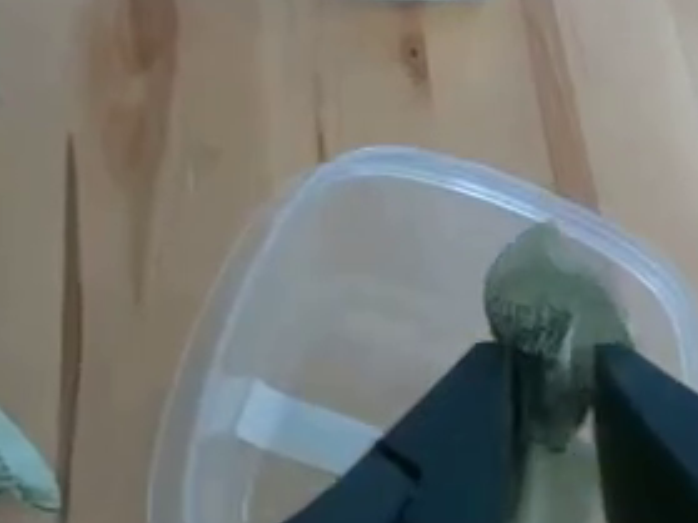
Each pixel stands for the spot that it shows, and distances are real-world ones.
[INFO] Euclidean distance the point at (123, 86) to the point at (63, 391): 7 centimetres.
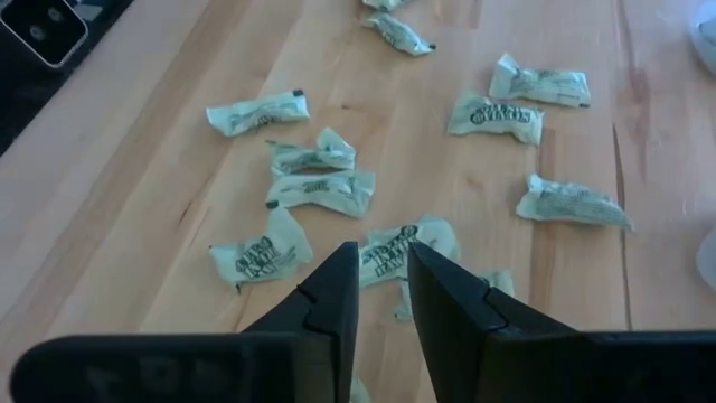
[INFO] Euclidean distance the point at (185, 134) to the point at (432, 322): 20 centimetres.
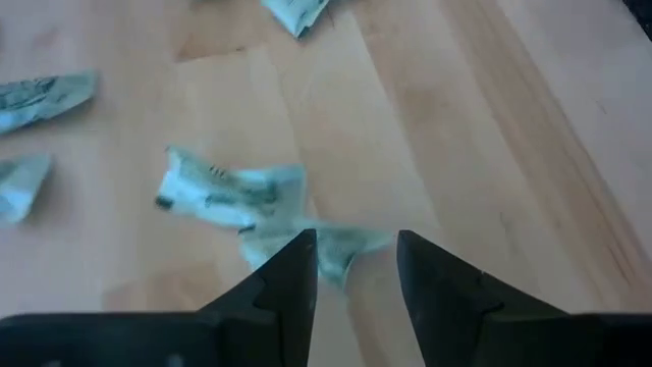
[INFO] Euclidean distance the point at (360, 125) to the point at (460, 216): 6 centimetres.
